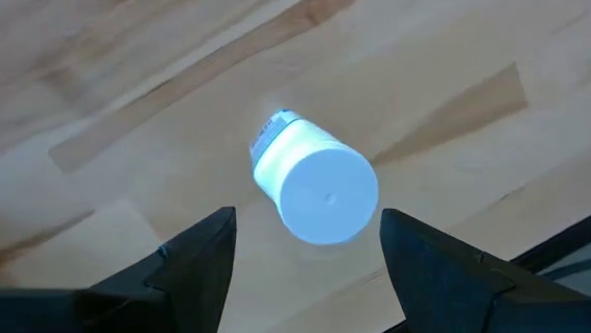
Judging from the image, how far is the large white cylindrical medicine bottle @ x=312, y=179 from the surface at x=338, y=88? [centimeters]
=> About 10.3cm
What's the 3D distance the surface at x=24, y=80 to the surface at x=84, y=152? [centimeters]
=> About 4.9cm
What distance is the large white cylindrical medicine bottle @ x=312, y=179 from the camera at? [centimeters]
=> About 12.5cm
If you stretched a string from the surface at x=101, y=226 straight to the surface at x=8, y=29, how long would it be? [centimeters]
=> About 12.1cm
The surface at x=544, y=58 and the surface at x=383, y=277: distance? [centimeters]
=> About 18.5cm
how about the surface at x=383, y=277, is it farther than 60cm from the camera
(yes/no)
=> No
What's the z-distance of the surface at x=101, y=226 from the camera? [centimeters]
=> About 21.2cm
